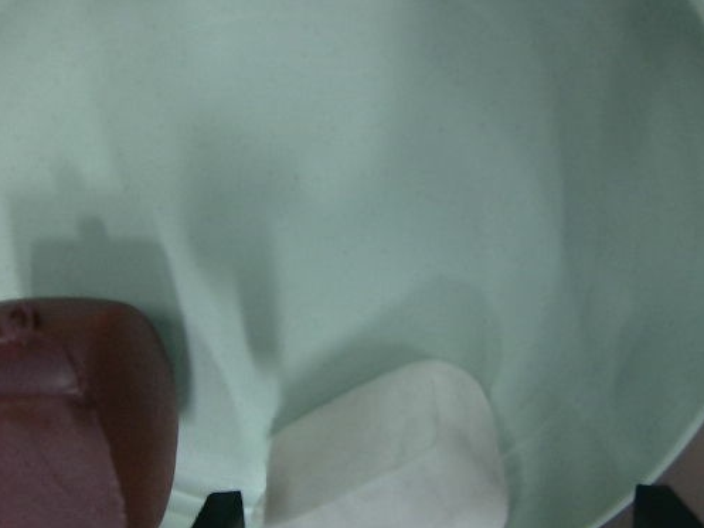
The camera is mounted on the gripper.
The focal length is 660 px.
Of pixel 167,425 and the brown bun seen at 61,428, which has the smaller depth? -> the brown bun seen at 61,428
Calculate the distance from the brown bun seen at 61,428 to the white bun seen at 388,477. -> 6.6 centimetres
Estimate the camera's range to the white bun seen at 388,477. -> 14.0 centimetres
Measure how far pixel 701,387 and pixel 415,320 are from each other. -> 6.8 centimetres
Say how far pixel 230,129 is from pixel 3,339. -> 6.1 centimetres
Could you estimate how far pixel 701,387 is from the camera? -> 14.7 centimetres
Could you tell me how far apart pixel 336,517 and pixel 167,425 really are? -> 4.5 centimetres
